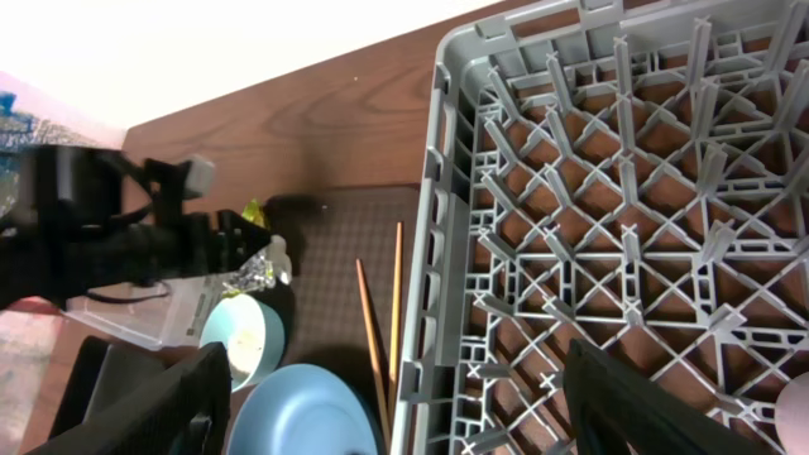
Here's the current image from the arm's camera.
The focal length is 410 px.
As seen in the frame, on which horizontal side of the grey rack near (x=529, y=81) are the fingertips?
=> left
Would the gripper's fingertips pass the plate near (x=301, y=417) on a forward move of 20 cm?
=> No
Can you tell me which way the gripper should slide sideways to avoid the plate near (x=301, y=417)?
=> right
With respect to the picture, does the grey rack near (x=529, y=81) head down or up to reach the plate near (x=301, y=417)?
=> down
